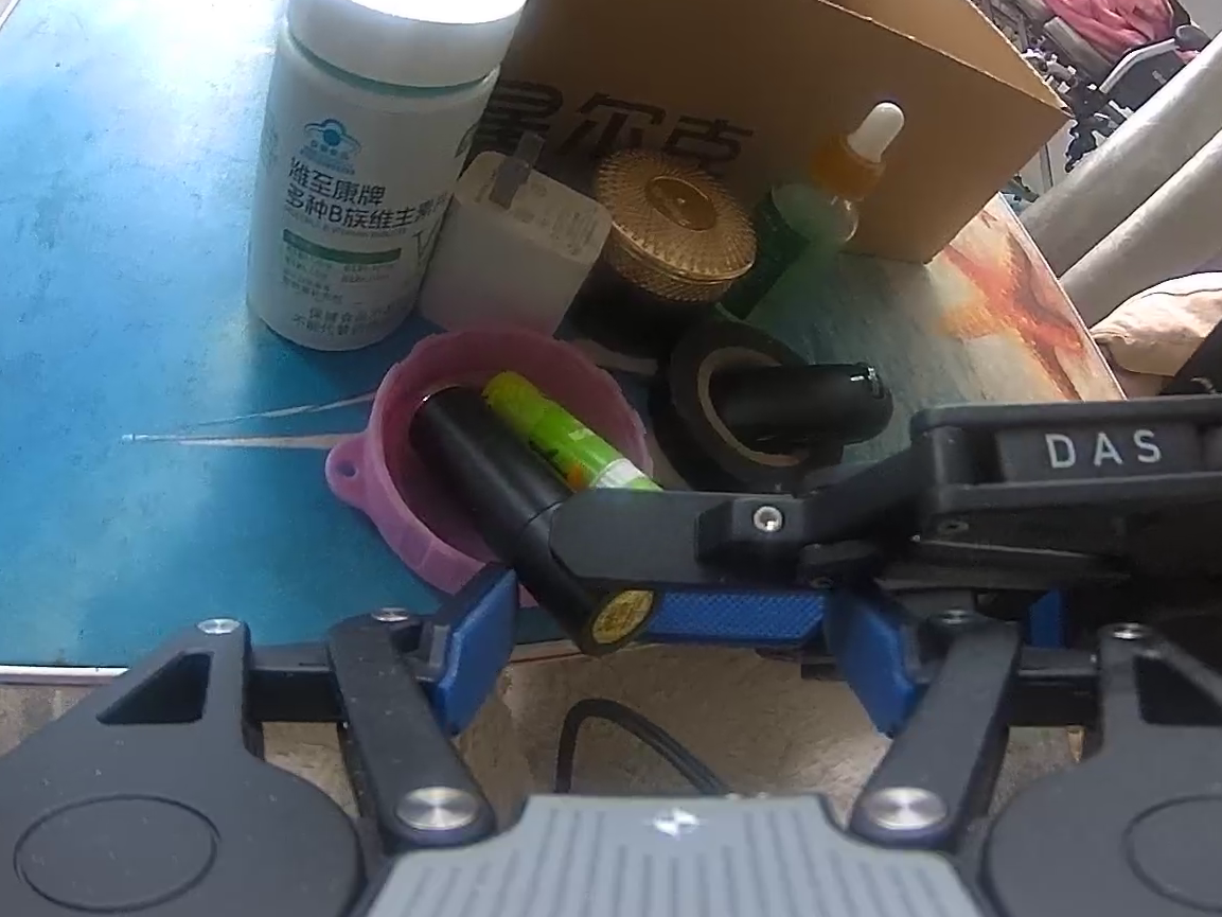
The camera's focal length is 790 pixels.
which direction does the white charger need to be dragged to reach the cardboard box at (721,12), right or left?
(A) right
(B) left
A
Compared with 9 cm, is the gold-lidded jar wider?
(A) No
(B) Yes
A
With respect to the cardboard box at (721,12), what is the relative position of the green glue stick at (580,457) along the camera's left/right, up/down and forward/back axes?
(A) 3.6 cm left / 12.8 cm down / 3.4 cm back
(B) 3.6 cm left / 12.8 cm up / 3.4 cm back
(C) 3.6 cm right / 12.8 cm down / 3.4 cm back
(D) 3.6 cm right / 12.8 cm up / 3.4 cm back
A
